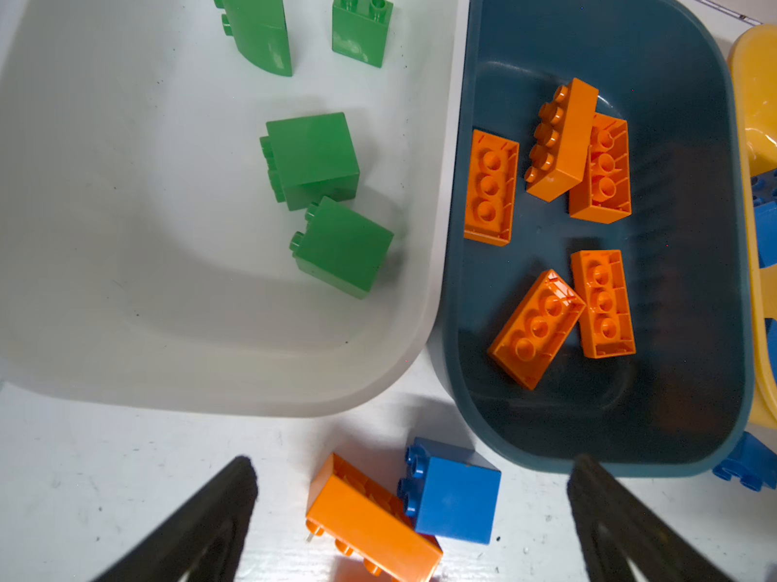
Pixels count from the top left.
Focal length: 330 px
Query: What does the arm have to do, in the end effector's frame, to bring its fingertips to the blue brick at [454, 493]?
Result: right 23 mm, then down 67 mm, then forward 36 mm
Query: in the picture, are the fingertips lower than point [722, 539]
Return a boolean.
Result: false
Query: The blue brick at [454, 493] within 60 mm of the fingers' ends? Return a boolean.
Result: false
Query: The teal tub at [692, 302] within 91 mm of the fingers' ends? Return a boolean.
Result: false
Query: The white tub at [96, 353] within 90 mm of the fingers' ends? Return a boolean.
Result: false
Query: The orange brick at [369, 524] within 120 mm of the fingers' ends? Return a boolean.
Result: true
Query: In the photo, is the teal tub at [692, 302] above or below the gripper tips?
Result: above
